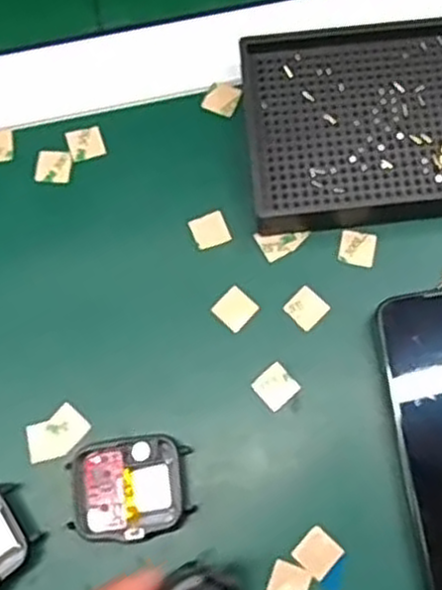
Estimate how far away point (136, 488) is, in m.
0.30
